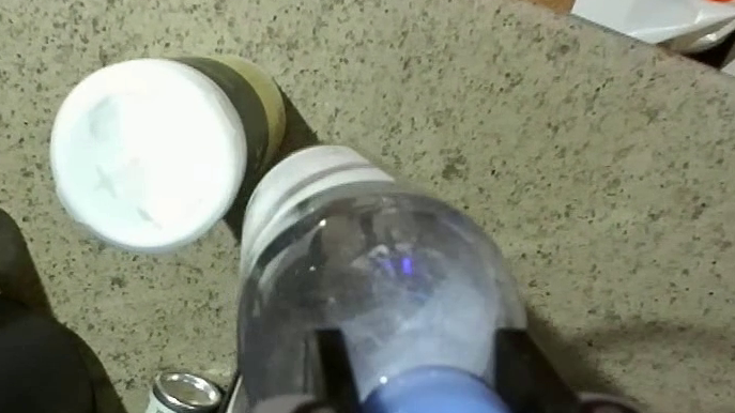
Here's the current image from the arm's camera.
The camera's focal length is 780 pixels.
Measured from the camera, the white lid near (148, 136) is 13.3 inches away.
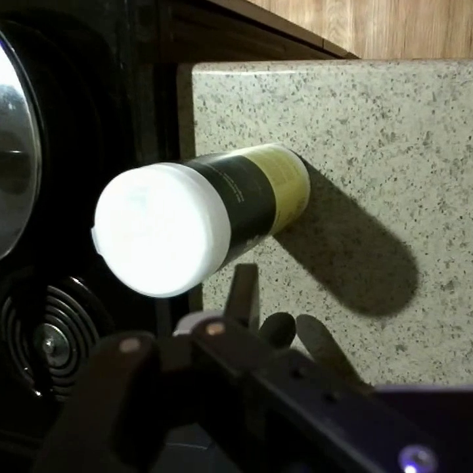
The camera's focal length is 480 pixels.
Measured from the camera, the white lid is 11.6 inches away.
